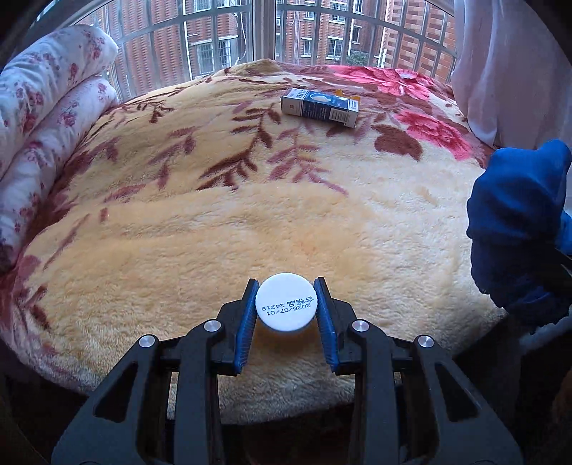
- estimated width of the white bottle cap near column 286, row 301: 2.9 cm
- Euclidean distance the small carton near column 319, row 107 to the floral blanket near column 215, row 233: 24.4 cm
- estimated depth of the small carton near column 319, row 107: 28.3 cm
